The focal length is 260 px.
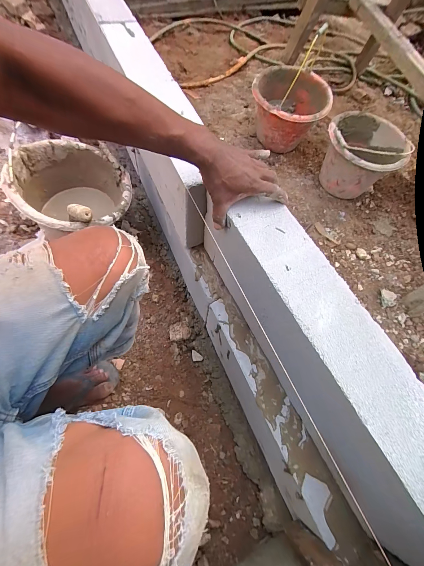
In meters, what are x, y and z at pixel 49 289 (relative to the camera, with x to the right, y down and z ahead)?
(-0.186, 0.008, 0.297)

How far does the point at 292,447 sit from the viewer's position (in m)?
0.46

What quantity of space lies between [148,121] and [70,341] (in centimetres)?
27.8

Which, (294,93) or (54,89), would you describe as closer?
(54,89)

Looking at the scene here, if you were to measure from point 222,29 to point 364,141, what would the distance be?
1.36 metres

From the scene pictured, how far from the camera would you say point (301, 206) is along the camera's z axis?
1.01 m

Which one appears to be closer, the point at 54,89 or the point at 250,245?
the point at 54,89

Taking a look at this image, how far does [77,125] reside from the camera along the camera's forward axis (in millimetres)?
290

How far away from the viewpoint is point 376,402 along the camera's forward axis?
30.8 cm

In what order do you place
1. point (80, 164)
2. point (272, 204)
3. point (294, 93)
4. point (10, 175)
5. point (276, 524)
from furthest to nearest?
1. point (294, 93)
2. point (80, 164)
3. point (10, 175)
4. point (276, 524)
5. point (272, 204)

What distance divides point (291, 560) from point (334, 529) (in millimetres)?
119

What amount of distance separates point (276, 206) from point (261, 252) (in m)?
0.10

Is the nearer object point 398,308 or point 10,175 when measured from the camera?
point 10,175

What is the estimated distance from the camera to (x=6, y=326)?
0.29 meters

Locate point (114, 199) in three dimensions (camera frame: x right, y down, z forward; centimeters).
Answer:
(-31.6, -26.8, 84.1)

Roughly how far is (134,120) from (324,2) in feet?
5.03

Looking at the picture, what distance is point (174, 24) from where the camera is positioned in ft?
5.52

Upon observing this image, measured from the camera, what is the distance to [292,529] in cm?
47.3

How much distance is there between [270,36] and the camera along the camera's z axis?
5.765ft

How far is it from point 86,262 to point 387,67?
2.40m

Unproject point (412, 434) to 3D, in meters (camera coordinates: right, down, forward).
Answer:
(0.231, 0.175, 0.295)

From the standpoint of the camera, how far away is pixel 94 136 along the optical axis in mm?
309

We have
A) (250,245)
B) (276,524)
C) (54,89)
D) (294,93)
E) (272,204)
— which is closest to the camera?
(54,89)
